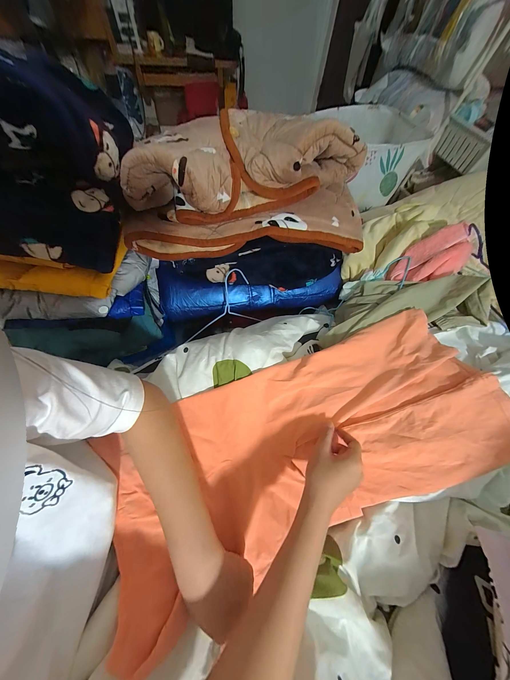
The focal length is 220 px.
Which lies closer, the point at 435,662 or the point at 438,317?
the point at 435,662

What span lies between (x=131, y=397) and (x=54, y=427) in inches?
2.86

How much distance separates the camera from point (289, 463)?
1.210ft

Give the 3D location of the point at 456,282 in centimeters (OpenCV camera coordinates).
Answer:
(43.2, -12.4, 47.1)

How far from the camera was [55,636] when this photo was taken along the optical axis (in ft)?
0.693

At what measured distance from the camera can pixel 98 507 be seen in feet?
0.786

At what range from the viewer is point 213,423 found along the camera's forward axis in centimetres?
36.3

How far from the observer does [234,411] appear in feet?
1.210

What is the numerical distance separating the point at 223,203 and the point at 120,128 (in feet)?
0.837

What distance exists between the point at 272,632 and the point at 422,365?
0.420m

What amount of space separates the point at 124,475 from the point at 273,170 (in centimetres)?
49.4

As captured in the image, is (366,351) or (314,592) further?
(366,351)

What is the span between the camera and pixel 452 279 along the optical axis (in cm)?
47.7

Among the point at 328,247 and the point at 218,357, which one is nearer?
the point at 218,357

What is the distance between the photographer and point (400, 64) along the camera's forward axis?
113.4 centimetres

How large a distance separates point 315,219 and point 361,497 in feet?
1.629

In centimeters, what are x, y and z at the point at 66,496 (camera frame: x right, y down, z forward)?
(-18.2, 15.2, 21.3)

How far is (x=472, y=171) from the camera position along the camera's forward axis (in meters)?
0.855

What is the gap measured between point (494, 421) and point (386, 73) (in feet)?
6.146

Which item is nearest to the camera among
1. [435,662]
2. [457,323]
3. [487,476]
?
[435,662]

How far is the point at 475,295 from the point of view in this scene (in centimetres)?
44.8

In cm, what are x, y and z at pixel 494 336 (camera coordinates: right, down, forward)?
(53.3, -0.8, 48.9)

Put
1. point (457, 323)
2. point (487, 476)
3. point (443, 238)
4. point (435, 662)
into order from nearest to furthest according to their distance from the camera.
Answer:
point (435, 662), point (487, 476), point (457, 323), point (443, 238)
